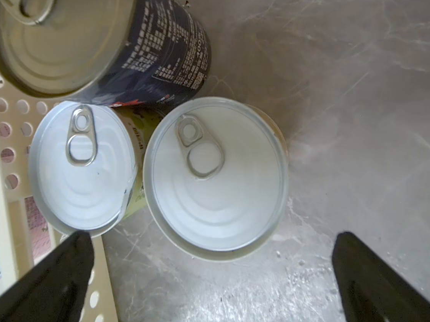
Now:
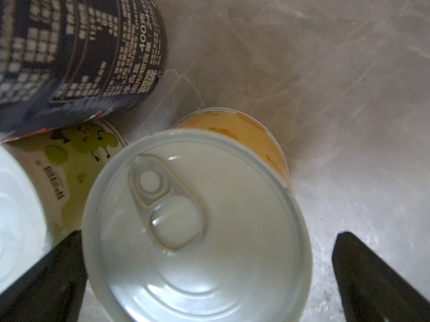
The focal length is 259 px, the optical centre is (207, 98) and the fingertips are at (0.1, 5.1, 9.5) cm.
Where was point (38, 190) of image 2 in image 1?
[131, 140]
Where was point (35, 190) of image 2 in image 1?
[129, 140]
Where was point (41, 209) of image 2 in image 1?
[130, 153]
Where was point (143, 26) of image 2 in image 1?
[199, 40]
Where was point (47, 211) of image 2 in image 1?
[134, 155]
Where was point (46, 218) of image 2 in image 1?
[133, 159]
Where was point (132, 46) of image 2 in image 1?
[193, 52]
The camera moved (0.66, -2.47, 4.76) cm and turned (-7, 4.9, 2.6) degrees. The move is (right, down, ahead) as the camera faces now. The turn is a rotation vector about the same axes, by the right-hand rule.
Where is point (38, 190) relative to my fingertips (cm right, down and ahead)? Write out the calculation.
Match in image 1: (131, 140)
Lens distortion: small
With the camera's turn undone = (131, 140) rotated by (7, -4.9, -2.6) degrees = (109, 113)
Disparity in y = 113 - 190 = -77 px
Pixels from centre = 113 - 98 = 15 px
Depth = (focal length * move down - pixels from centre * move ahead) / disparity = (259 * (-2.47) - 15 * 4.76) / (-77) = (-639.73 - 71.4) / (-77) = -711.13 / (-77) = 9.2 cm
Right of the camera ≈ -6.1 cm
Down from the camera ≈ 3.1 cm
From the fingertips = (right, down, depth) - fingertips = (-6.1, 3.1, 9.2) - (0.1, 5.1, 9.5) = (-6.2, -2.0, -0.3) cm
Would the fingertips close on that exact spot? no
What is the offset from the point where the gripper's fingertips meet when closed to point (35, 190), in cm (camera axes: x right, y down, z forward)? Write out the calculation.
Match in image 1: (129, 140)
Lens distortion: small
With the camera's turn undone = (129, 140) rotated by (7, -4.9, -2.6) degrees = (107, 113)
Disparity in y = 113 - 190 = -77 px
Pixels from centre = 113 - 98 = 15 px
Depth = (focal length * move down - pixels from centre * move ahead) / disparity = (259 * (-2.47) - 15 * 4.76) / (-77) = (-639.73 - 71.4) / (-77) = -711.13 / (-77) = 9.2 cm
Right of the camera ≈ -6.2 cm
Down from the camera ≈ 3.1 cm
From the fingertips = (right, down, depth) - fingertips = (-6.2, 3.1, 9.2) - (0.1, 5.1, 9.5) = (-6.3, -2.0, -0.3) cm
Would the fingertips close on that exact spot? no
